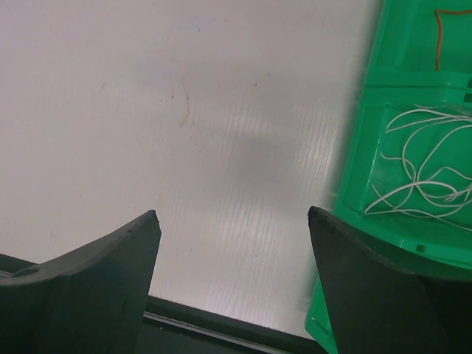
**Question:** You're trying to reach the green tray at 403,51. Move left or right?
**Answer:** My answer: right.

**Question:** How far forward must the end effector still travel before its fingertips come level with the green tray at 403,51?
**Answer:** 14.0 cm ahead.

